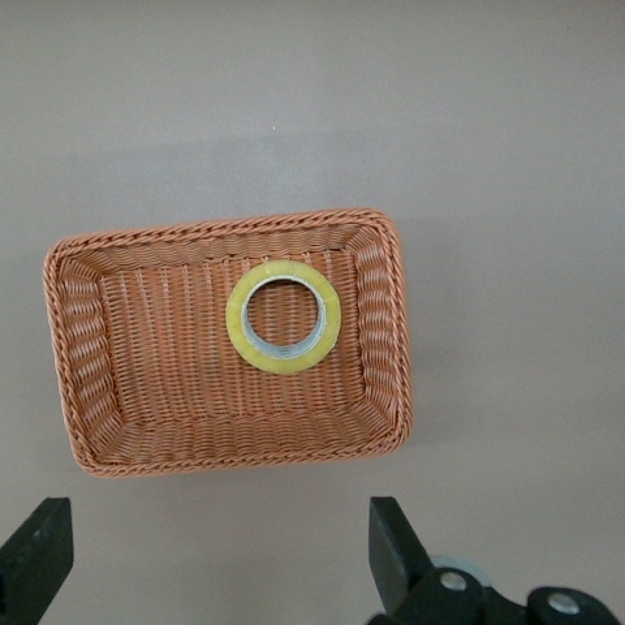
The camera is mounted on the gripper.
Question: Along the gripper's forward direction, how far do the fingertips have left to the tape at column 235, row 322? Give it in millimetres. Tell me briefly.
Answer: The tape: 331 millimetres.

Question: wrist cam: the tape above or below the jaws' center line, how far
Give it in millimetres. Tell me briefly.
Answer: Roughly 29 millimetres up.

